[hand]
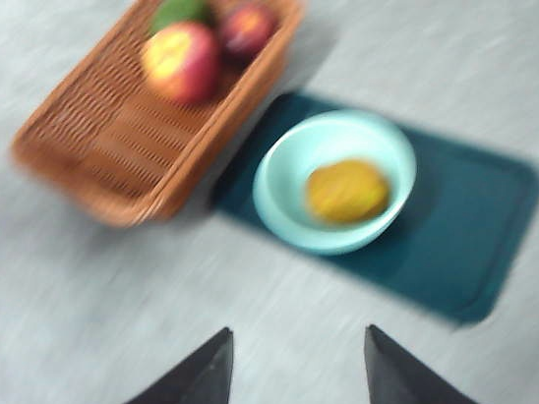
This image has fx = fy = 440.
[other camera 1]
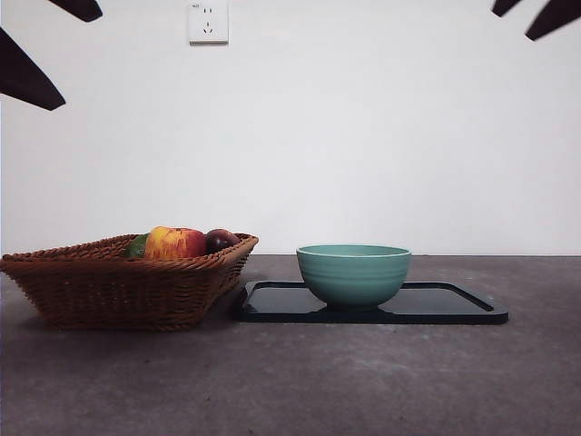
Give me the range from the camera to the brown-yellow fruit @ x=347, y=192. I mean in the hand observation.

348 mm.

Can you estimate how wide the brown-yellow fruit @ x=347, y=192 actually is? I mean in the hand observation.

69 mm.

